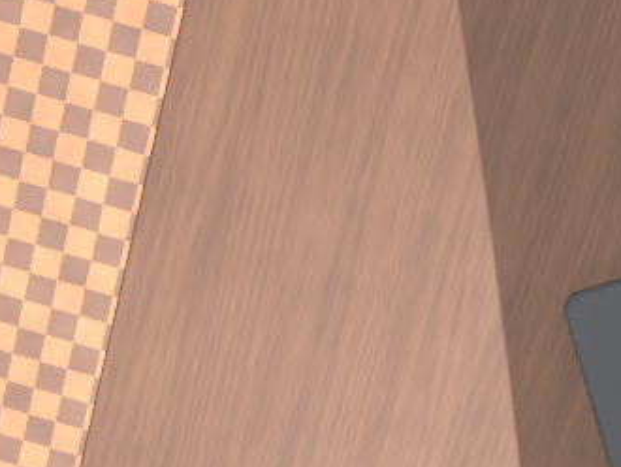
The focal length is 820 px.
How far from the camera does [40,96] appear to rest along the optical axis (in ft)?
3.575

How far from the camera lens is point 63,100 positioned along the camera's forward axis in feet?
3.560

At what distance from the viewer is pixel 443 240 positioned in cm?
40.9

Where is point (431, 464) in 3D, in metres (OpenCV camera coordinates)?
(0.064, 0.122, 0.423)

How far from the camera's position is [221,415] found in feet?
1.443

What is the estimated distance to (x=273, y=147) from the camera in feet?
1.376

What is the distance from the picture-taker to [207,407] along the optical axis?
441 mm

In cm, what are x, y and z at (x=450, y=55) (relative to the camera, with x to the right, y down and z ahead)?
(6.9, -8.7, 39.9)

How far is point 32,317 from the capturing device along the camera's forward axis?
1.125 m

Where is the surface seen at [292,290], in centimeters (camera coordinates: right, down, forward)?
(-0.9, 3.0, 42.6)

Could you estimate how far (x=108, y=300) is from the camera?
110.4 centimetres

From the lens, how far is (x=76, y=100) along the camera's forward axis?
1.082 meters
